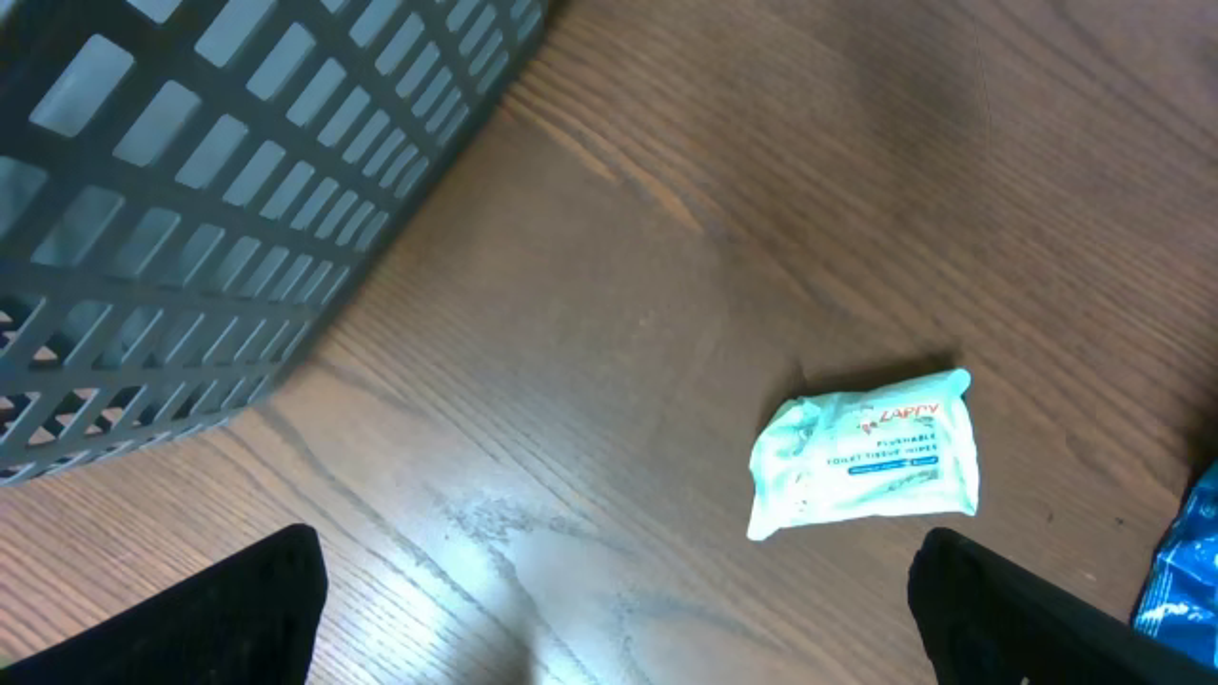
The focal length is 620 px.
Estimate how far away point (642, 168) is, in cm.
37.6
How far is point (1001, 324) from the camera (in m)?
0.361
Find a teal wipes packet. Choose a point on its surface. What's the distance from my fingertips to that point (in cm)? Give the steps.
Where the fingertips would meet: pixel (606, 562), depth ≈ 9.5 cm
Teal wipes packet: pixel (861, 453), depth ≈ 33.7 cm
Ahead = object depth − fingertip depth = 33.7 − 9.5 = 24.2 cm
Right of the fingertips ≈ 13.7 cm
Down from the fingertips ≈ 2.7 cm
Total distance = √(ahead² + right² + down²) = √(24.2² + 13.7² + 2.7²) = 27.9 cm
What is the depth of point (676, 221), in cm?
37.3
